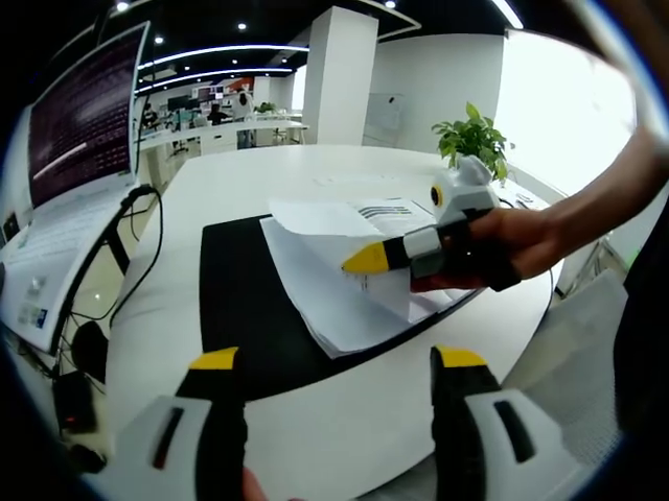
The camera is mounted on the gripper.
<question>Quick one: how much further out is the spot at column 183, row 252 than the spot at column 269, row 373, in mm? Digits only.</question>
<answer>119</answer>
<question>Quick one: how much further out is the spot at column 310, row 221 than the spot at column 428, row 232, in mm? Digits only.</question>
<answer>208</answer>
<question>Quick one: how much further out is the spot at column 369, row 294 than the spot at column 423, row 373, in mm? Digits only.</question>
<answer>65</answer>
<question>Find the real distance, not the image one, between the spot at column 310, row 221 and the spot at column 428, row 232. [mm] Digits only.</question>
<answer>248</answer>
<question>Length of the straight line joining the spot at column 423, row 373 and the spot at column 269, row 373, in mm? Digits only.</question>
<answer>154</answer>
<question>How far does the camera sit from the spot at column 220, row 280, in mm? Digits only.</question>
<answer>261</answer>
